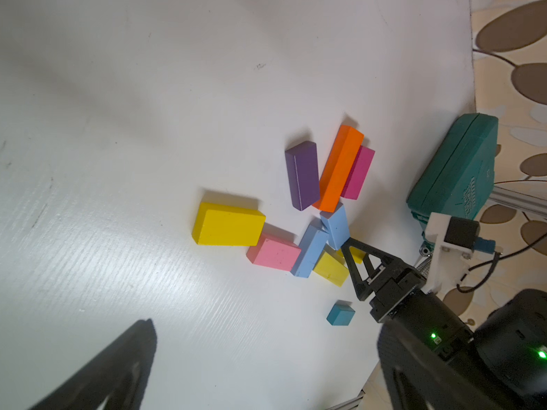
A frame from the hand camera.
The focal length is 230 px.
The up/down offset of the orange bar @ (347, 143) from the tool axis, in the end effector's frame, is 28 mm up.
Of the pink block @ (276, 253) and the small yellow block @ (225, 225), the fingers are closer to the small yellow block.
From the end effector fingertips to the teal block @ (341, 315) it is 346 mm.
The remaining forward travel before the fingers are even with the orange bar is 184 mm.
Compared with the fingertips, the orange bar sits off to the side by 86 mm right.
